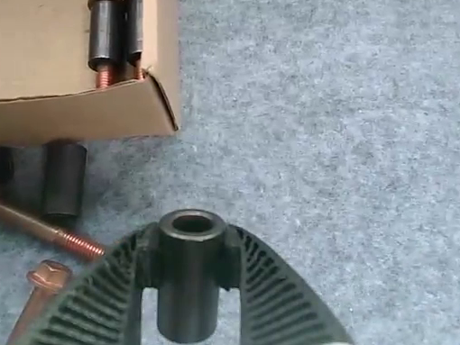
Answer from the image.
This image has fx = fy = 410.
Input: If the camera focused exactly on the black sleeve at x=186, y=302, would the spare sleeve at x=63, y=182 be blurred because it lies in front of the focus or behind the focus?
A. behind the focus
B. in front of the focus
Output: A
Input: If the spare sleeve at x=63, y=182 and the black sleeve at x=186, y=302 traded places, would the black sleeve at x=186, y=302 then be on the right or left of the spare sleeve at x=63, y=182 in the photo?
A. right
B. left
Output: B
Input: Making a two-panel strip of the spare sleeve at x=63, y=182 and the black sleeve at x=186, y=302 arranged as they are in the photo, which panel goes on the left, the spare sleeve at x=63, y=182 or the black sleeve at x=186, y=302?
A. the spare sleeve
B. the black sleeve
Output: A
